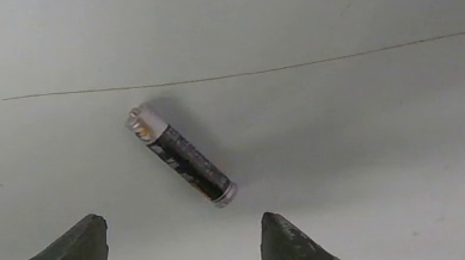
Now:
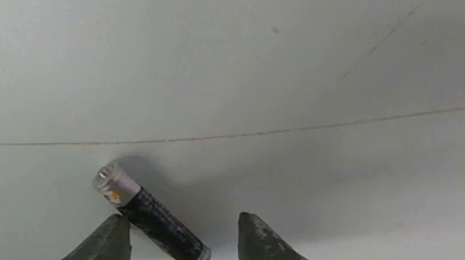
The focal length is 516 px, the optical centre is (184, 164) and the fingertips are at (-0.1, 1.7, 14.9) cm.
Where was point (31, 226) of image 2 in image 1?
[72, 169]
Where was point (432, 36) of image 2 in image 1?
out of view
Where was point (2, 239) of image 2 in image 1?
[47, 184]
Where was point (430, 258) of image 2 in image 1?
[451, 189]
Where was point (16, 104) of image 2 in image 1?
[54, 55]
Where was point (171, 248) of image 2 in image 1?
[199, 182]
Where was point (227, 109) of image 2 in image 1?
[244, 47]
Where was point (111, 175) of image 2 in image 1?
[141, 115]
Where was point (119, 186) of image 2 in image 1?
[149, 124]
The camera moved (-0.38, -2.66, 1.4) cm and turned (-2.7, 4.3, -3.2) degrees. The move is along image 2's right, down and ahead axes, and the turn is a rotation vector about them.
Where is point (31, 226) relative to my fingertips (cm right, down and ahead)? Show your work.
Match in image 1: (72, 169)
Lens distortion: small
With the camera's turn undone = (72, 169) rotated by (2.7, -4.3, 3.2) degrees = (31, 137)
Shift in y = 137 − 226 = -89 px
Pixels from centre = 137 − 164 = -27 px
Depth = (focal length × move down − pixels from centre × move ahead) / shift = (516 × (-2.66) − (-27) × 1.4) / (-89) = (-1372.56 − (-37.8)) / (-89) = -1334.76 / (-89) = 15.0 cm
Right of the camera = (x − centre x) × depth / focal length = (31 − 184) × 15.0 / 516 = -4.4 cm
Down from the camera = (y − centre y) × depth / focal length = (226 − 164) × 15.0 / 516 = 1.8 cm
Offset = (right, down, depth) − fingertips = (-4.4, 1.8, 15.0) − (-0.1, 1.7, 14.9) = (-4.3, 0.1, 0.1) cm
Would closing now pinch that exact spot? maybe
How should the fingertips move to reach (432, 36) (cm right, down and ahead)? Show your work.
Match in image 1: out of view, so can't triangulate
Depth by eye ≈ 13.4 cm
Right of the camera = (x − centre x) × depth / focal length = (432 − 184) × 13.4 / 516 = 6.4 cm
Down from the camera = (y − centre y) × depth / focal length = (36 − 164) × 13.4 / 516 = -3.3 cm
Offset = (right, down, depth) − fingertips = (6.4, -3.3, 13.4) − (-0.1, 1.7, 14.9) = (6.5, -5.0, -1.5) cm
Would closing now pinch that exact spot? no
